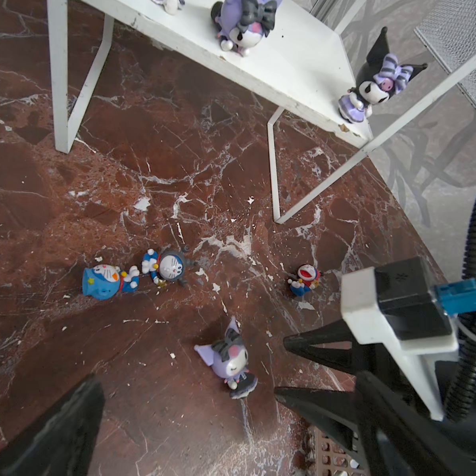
Dragging a cursor across the photo from the right edge to the left edge, which would it pass first, the purple toy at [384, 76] or the purple figurine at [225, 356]? -> the purple toy
Sliding the purple toy straight sideways out of the frame, which way is the shorter trip, right or left? -> right
